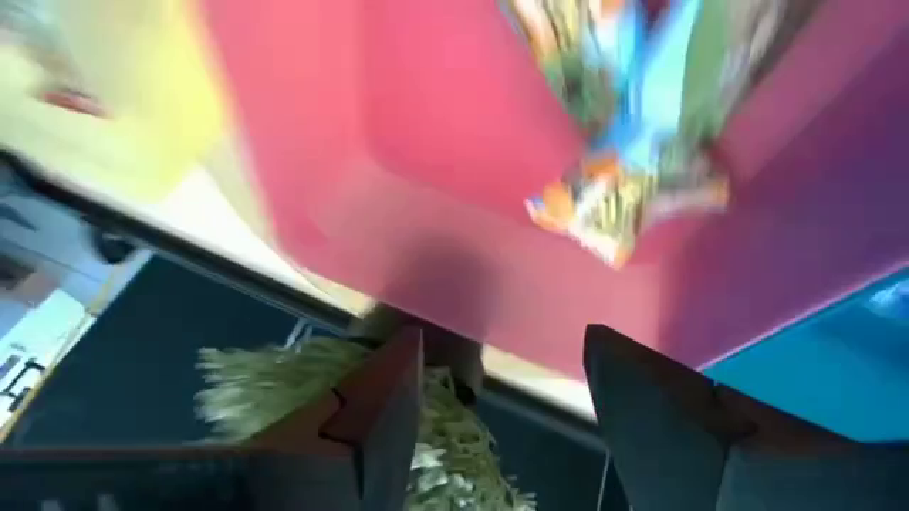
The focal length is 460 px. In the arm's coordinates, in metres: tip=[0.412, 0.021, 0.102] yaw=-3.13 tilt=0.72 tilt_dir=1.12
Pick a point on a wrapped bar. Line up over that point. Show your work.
Wrapped bar: pixel (625, 135)
Going straight down, the gripper lands at: (581, 123)
Offset right in the picture ≈ 0.014 m
Offset up in the picture ≈ 0.008 m (as if seen from straight overhead; perspective puts the point's pixel below the landing spot)
Picture right, in the arm's axes = (cos(yaw), sin(yaw)) = (cos(-3.13), sin(-3.13)) = (-1.000, -0.012)
Picture up, in the arm's axes = (-sin(yaw), cos(yaw)) = (0.012, -1.000)
Move = offset right * picture right + offset up * picture up = 0.014 * (-1.000, -0.012) + 0.008 * (0.012, -1.000) = (-0.014, -0.008) m
New position = tip + move = (0.412, 0.021) + (-0.014, -0.008) = (0.398, 0.013) m
Distance to move = sqrt((-0.014)^2 + (-0.008)^2) = 0.016 m
Already lined up (within 0.02 m)? 0.016 < 0.02, so yes
